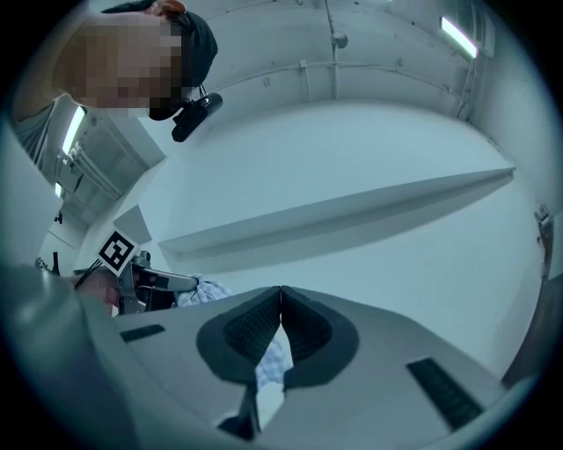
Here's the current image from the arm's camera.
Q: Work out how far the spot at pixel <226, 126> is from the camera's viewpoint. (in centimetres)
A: Roughly 124.1 centimetres
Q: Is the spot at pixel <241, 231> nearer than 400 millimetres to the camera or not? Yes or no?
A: No
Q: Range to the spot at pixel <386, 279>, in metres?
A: Roughly 0.415 metres
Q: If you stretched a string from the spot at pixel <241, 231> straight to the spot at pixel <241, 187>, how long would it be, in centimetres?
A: Roughly 20.7 centimetres
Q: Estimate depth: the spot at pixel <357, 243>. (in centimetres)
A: Roughly 51.8 centimetres
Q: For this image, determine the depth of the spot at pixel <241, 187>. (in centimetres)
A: Roughly 59.6 centimetres
